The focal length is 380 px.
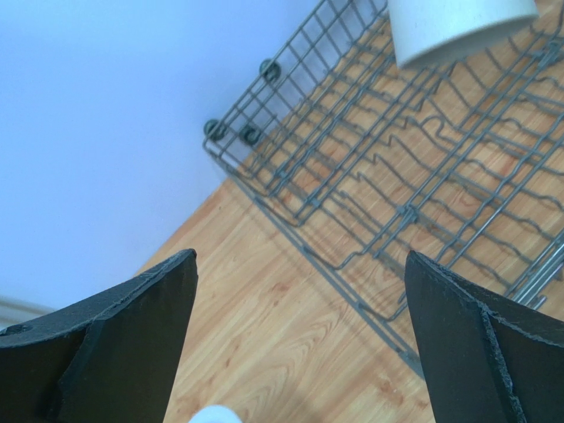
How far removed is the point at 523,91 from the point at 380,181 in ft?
0.608

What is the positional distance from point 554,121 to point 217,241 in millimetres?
459

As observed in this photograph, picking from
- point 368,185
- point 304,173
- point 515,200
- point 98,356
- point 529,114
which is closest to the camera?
point 98,356

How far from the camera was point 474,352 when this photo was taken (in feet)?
0.279

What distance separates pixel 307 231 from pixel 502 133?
0.255 m

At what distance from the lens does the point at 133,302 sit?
0.311ft

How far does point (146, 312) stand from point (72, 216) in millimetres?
537

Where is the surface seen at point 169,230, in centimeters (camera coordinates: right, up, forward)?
(-18.9, -3.1, 65.6)

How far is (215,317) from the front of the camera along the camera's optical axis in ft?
1.721

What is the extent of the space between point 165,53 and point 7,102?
0.189 metres

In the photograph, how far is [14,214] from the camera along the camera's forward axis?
0.530 m

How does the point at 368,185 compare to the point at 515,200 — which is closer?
the point at 515,200

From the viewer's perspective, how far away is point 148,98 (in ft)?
1.713

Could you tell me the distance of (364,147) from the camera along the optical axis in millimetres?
507

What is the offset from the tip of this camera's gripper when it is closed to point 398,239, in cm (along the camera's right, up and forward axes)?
(12.2, -1.1, 26.8)

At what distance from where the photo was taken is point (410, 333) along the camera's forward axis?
0.369 m

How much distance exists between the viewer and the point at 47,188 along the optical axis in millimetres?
529

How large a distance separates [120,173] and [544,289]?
0.538m

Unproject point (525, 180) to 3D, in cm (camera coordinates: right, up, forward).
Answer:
(24.0, 3.1, 36.1)

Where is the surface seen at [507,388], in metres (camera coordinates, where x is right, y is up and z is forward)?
(0.044, -0.035, 0.072)

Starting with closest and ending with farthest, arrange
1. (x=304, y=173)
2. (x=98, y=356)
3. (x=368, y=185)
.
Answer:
(x=98, y=356) → (x=368, y=185) → (x=304, y=173)

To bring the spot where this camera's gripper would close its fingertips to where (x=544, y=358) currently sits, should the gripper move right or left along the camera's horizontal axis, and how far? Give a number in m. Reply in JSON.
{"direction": "right", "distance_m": 0.036}

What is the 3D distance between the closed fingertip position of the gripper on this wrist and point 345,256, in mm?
311

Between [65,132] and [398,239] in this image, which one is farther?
[65,132]

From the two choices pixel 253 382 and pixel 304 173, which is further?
pixel 304 173

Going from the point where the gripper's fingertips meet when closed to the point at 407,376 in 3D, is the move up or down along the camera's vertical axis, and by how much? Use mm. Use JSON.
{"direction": "down", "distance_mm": 136}

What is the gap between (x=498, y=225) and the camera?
365mm
